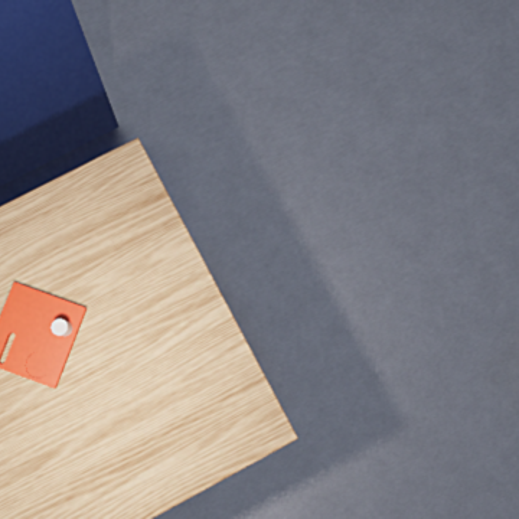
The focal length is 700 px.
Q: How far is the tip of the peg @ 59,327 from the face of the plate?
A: 0.042 metres
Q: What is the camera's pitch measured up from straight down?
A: 10 deg
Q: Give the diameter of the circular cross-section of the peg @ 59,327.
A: 0.025 metres
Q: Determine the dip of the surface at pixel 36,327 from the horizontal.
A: 0 deg
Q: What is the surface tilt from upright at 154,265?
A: 90 deg
